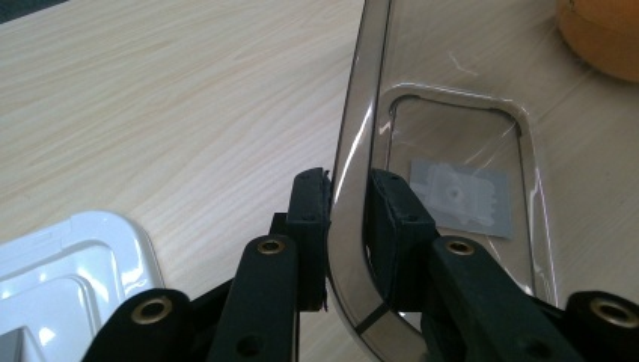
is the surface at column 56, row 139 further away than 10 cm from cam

yes

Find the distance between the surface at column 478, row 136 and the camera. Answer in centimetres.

25.8 cm

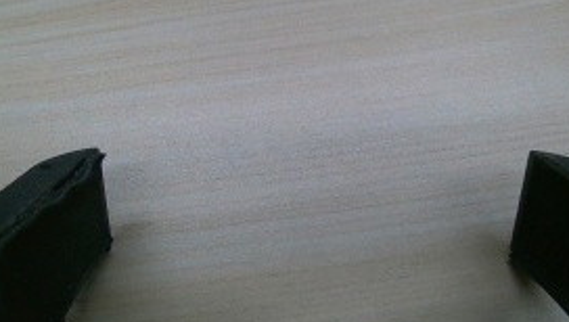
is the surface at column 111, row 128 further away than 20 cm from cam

no

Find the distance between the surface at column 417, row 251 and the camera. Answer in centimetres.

10.1 cm

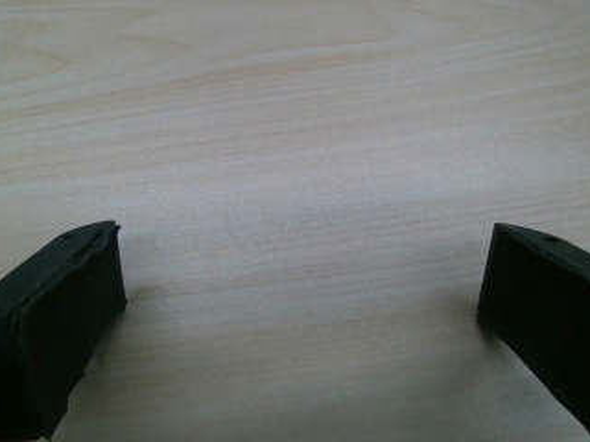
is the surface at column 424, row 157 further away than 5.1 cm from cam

yes

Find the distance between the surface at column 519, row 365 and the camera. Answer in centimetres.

9.7 cm

